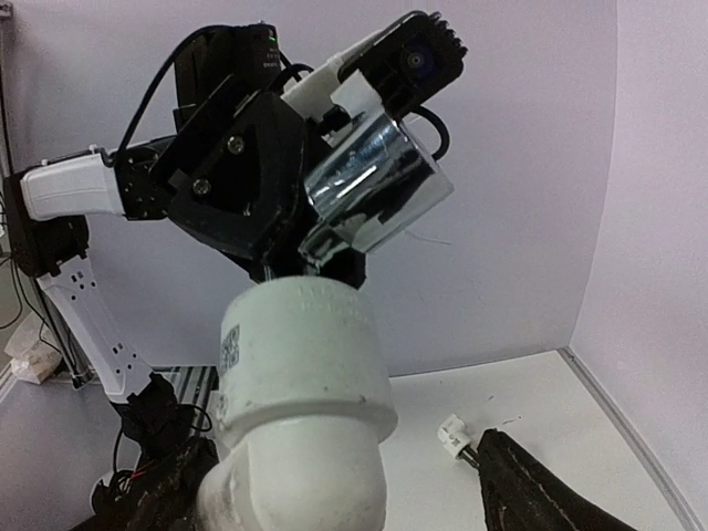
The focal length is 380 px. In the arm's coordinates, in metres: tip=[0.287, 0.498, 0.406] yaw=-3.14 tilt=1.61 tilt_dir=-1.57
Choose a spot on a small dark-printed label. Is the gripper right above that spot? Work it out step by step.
Small dark-printed label: pixel (229, 345)
Spot straight below the gripper: (354, 456)
Error right in the picture ≈ -0.024 m
Error up in the picture ≈ -0.006 m, after correcting for the viewing angle (in raw pixels, the point is above the landing spot)
Picture right, in the arm's axes = (cos(yaw), sin(yaw)) = (cos(-3.14), sin(-3.14)) = (-1.000, -0.002)
Picture up, in the arm's axes = (-sin(yaw), cos(yaw)) = (0.002, -1.000)
Move = error right × picture right + error up × picture up = -0.024 × (-1.000, -0.002) + (-0.006) × (0.002, -1.000) = (0.024, 0.006) m
Goal = tip + move = (0.287, 0.498) + (0.024, 0.006) = (0.311, 0.504) m
Length of the move = √(0.024² + 0.006²) = 0.025 m
Lined up (within 0.02 m)? 0.025 ≥ 0.02, so no
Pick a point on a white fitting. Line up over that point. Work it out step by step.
White fitting: pixel (305, 414)
Spot straight below the gripper: (354, 456)
Error right in the picture ≈ -0.008 m
Error up in the picture ≈ -0.020 m, after correcting for the viewing angle (in raw pixels, the point is above the landing spot)
Picture right, in the arm's axes = (cos(yaw), sin(yaw)) = (cos(-3.14), sin(-3.14)) = (-1.000, -0.002)
Picture up, in the arm's axes = (-sin(yaw), cos(yaw)) = (0.002, -1.000)
Move = error right × picture right + error up × picture up = -0.008 × (-1.000, -0.002) + (-0.020) × (0.002, -1.000) = (0.008, 0.020) m
Goal = tip + move = (0.287, 0.498) + (0.008, 0.020) = (0.295, 0.518) m
Length of the move = √(0.008² + 0.020²) = 0.022 m
Lined up to begin with (within 0.02 m)? 0.022 ≥ 0.02, so no
